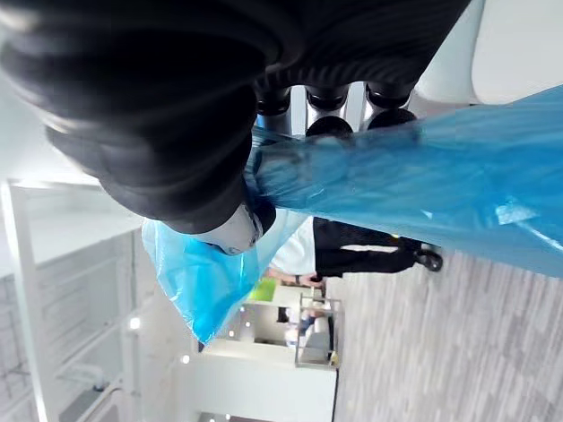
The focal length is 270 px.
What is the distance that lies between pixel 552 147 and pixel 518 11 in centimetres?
73.9

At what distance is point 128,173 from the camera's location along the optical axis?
5.6cm

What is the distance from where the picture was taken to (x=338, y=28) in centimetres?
7.2

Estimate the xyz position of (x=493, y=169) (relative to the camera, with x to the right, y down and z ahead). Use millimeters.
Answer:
(67, -13, 88)

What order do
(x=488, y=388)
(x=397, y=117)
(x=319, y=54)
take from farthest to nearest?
(x=488, y=388) → (x=397, y=117) → (x=319, y=54)

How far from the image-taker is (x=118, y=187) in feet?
0.201

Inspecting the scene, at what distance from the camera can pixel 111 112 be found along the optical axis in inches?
1.79

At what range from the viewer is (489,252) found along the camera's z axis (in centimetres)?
9.8

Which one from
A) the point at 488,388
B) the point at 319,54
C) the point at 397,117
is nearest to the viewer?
the point at 319,54

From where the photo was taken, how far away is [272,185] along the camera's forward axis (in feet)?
0.344

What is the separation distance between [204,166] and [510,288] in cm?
136.4

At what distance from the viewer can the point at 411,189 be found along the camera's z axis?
9.5 cm

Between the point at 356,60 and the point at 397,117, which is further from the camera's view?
the point at 397,117

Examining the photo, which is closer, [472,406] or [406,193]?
[406,193]

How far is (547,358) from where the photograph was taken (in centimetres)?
85.6

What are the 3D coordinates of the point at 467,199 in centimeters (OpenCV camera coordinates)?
(6.1, -0.4, 9.0)

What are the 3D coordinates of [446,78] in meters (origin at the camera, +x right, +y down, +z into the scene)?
(0.457, -0.368, 0.775)

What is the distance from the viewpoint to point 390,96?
0.111m

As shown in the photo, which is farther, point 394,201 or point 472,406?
point 472,406

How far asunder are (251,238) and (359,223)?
1.61 inches

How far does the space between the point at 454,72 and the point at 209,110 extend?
0.937m

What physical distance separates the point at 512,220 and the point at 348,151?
56 millimetres

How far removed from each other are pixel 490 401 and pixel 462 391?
8.34 inches
